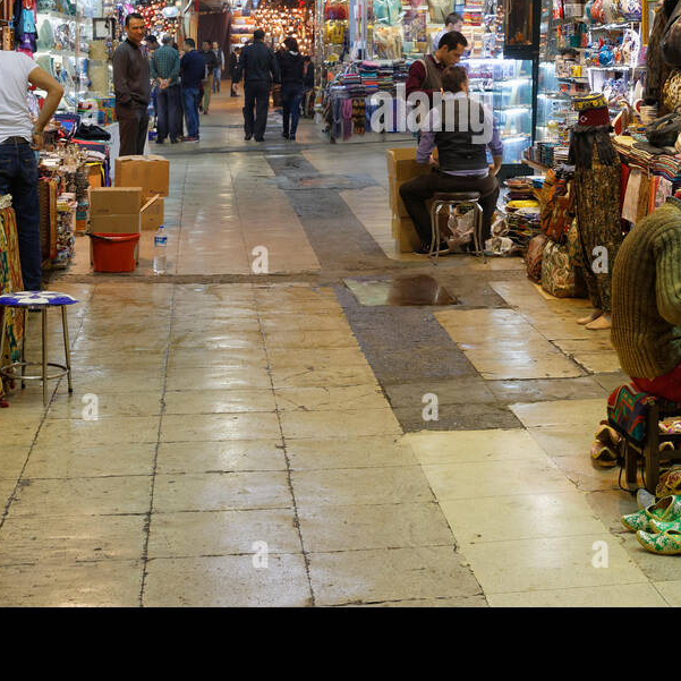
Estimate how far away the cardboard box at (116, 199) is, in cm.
777.3
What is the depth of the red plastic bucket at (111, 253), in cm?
784.8
